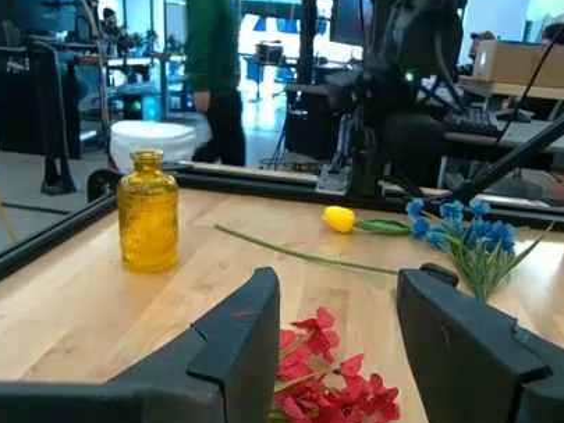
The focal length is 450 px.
Comparing point 7,150 with point 550,134, the nearer to the camera is point 550,134.
Going straight from point 535,320 to point 7,150 covers 5220 millimeters.
The z-distance from the camera to point 478,52 is 2516 millimeters.
For point 348,380 versus point 535,320, closer to the camera is point 348,380.
In this image, the depth of point 437,308 is roughly 84 millimeters.
The z-distance from the camera to point 167,267 is 512 millimeters.
